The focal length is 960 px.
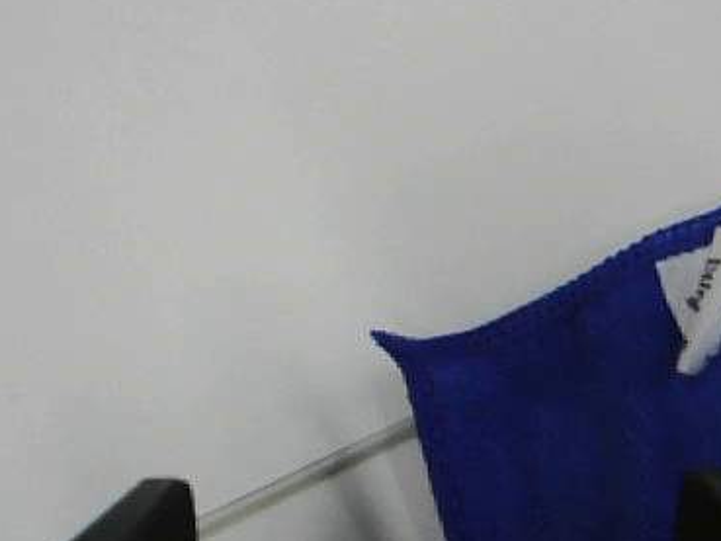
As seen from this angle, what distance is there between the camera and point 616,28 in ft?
0.741

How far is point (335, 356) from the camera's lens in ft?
0.656

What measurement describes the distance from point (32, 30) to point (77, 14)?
14mm

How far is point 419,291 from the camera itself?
202 mm

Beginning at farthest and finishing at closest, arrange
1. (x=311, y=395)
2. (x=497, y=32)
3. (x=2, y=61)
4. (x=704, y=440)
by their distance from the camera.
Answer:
(x=2, y=61) > (x=497, y=32) > (x=311, y=395) > (x=704, y=440)

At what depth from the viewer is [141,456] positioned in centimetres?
20.1

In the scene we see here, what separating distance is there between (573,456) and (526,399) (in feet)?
0.043

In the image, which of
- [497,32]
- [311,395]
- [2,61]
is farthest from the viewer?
[2,61]

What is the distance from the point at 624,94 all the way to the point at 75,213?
0.134 m

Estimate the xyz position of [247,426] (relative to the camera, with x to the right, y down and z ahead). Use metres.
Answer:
(-0.023, 0.032, 0.197)

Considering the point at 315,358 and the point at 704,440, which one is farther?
the point at 315,358

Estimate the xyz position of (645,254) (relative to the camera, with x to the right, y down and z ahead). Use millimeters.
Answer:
(53, -3, 177)

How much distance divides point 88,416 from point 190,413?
2.3 centimetres

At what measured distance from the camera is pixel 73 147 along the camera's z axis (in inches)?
10.02

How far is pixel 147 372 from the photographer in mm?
211

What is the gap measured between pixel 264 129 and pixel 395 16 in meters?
0.045

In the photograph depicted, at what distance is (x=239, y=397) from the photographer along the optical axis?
0.201 metres

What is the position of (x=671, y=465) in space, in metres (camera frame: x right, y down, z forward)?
(0.054, 0.034, 0.163)

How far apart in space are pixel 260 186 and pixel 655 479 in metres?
0.115

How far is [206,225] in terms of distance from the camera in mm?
228

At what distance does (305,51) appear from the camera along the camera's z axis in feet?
0.819

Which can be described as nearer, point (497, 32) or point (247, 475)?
point (247, 475)
